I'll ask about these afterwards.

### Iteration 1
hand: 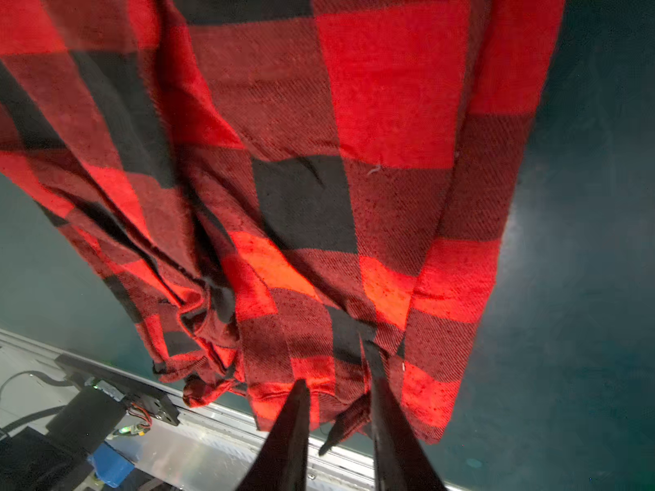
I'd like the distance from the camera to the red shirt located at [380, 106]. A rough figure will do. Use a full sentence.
The red shirt located at [380, 106] has a depth from the camera of 8 cm.
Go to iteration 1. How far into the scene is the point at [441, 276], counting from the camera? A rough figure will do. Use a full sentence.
The camera is separated from the point at [441, 276] by 11 cm.

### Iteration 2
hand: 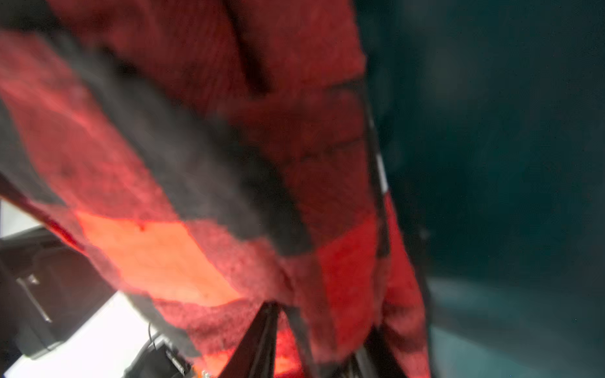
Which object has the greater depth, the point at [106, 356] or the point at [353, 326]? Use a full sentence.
Between the point at [106, 356] and the point at [353, 326], the more distant from the lens is the point at [106, 356].
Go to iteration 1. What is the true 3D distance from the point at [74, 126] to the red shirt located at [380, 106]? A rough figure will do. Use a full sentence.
Going straight from the point at [74, 126] to the red shirt located at [380, 106] covers 12 cm.
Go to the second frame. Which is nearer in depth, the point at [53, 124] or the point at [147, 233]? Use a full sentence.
Of the point at [53, 124] and the point at [147, 233], the shallower in depth is the point at [53, 124].
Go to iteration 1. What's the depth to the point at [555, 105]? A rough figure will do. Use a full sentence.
Measured from the camera, the point at [555, 105] is 8 cm away.
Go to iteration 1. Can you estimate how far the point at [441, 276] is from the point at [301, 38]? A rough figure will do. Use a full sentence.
The actual distance between the point at [301, 38] and the point at [441, 276] is close to 9 cm.
